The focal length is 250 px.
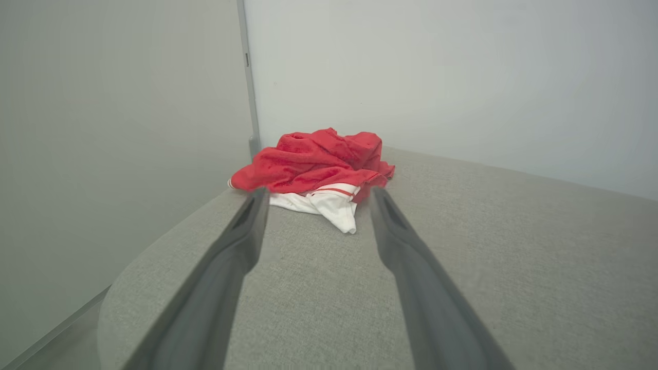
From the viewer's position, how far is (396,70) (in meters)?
0.654

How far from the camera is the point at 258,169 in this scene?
35.7 centimetres

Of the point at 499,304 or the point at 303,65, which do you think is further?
the point at 303,65

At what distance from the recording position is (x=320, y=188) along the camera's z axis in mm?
333

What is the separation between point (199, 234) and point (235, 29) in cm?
68.7

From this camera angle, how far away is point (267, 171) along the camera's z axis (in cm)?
35.4

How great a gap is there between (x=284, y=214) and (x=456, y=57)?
54.8cm

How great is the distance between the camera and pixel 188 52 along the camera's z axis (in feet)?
2.102

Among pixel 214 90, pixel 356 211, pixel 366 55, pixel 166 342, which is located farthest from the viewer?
pixel 214 90

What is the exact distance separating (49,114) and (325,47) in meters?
0.631

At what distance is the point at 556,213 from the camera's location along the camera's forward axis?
0.325 metres

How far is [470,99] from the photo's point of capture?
1.982 feet

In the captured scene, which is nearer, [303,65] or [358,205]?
[358,205]

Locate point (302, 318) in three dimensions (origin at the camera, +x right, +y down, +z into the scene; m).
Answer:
(-0.022, 0.125, 0.220)

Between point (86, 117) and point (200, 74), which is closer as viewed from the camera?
point (86, 117)

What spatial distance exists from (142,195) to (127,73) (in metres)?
0.290

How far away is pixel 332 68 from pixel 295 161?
486 millimetres

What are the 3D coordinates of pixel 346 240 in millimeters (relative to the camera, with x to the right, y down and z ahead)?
(22, 73, 290)

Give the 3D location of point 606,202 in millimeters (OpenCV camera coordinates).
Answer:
(416, 38, 352)

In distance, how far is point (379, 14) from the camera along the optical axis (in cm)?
61.7

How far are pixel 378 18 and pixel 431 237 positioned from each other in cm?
57.4

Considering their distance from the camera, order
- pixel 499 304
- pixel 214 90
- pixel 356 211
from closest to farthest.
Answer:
pixel 499 304 < pixel 356 211 < pixel 214 90

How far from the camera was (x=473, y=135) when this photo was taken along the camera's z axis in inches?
25.00
